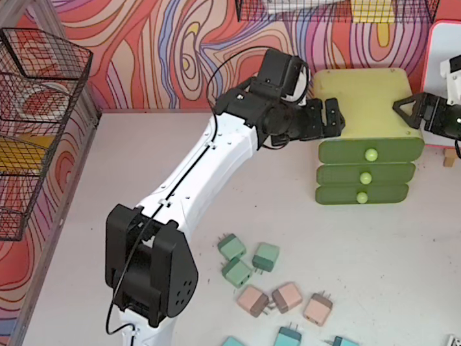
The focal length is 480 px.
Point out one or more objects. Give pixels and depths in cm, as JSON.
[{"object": "green plug two", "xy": [266, 254], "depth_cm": 95.5}, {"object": "green plug one", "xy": [231, 246], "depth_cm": 96.1}, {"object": "green plug three", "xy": [235, 271], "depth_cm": 92.3}, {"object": "pink plug three", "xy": [318, 308], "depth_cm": 88.1}, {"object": "small white clip", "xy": [454, 344], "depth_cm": 83.9}, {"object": "yellow item in left basket", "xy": [14, 154], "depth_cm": 72.9}]
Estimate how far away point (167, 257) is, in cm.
50.6
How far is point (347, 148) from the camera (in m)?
0.886
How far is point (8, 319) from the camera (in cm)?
92.9
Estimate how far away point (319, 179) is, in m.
0.962
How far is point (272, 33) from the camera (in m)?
1.097
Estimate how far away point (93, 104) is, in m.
1.220
